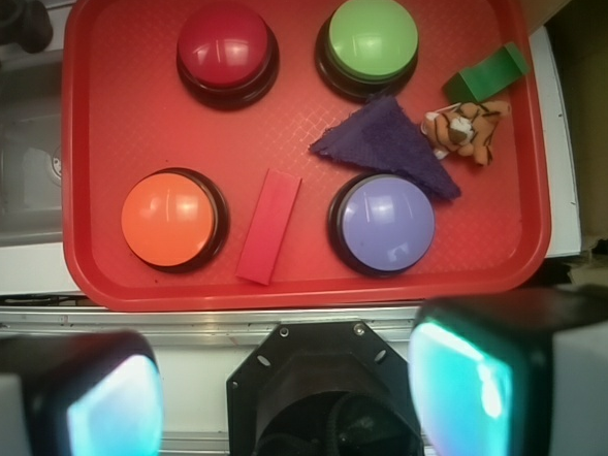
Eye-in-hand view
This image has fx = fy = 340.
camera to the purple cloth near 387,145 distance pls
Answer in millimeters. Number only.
283
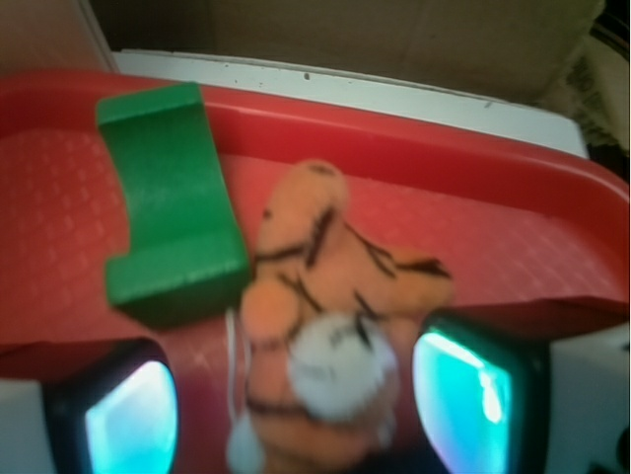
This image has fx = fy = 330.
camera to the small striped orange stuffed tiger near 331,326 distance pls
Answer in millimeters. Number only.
63
